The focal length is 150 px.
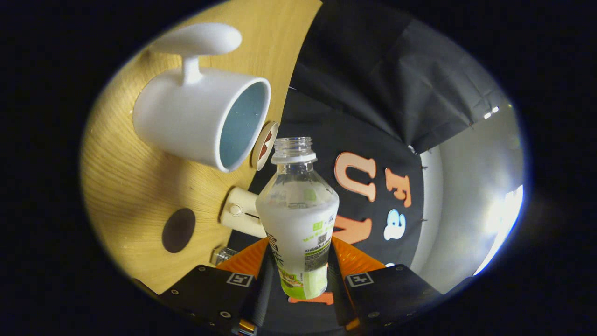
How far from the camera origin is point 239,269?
3.09 inches

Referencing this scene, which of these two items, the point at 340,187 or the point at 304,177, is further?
the point at 340,187

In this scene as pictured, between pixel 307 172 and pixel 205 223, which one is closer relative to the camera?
pixel 307 172

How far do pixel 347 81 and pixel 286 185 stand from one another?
0.916 metres

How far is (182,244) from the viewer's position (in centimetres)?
17.1

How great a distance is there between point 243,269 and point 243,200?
0.259m

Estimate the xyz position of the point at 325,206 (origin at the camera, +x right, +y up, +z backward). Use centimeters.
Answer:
(1.4, -2.1, -8.6)

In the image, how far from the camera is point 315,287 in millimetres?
114

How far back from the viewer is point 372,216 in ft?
2.251

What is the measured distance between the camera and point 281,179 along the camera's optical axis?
94 mm

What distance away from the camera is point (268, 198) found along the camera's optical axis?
0.090 metres

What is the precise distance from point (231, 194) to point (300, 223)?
287 mm

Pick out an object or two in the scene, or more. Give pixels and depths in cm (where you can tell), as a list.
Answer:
- small cream-coloured block [239, 211]: 30.9 cm
- white-and-green label [299, 219]: 8.1 cm
- light wood-grain table [125, 186]

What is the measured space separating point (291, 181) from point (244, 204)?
0.267 m

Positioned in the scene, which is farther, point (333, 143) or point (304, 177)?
point (333, 143)

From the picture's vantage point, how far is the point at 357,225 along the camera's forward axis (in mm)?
636

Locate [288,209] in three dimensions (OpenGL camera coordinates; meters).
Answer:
(-0.008, -0.023, -0.082)

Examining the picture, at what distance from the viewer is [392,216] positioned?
0.739m
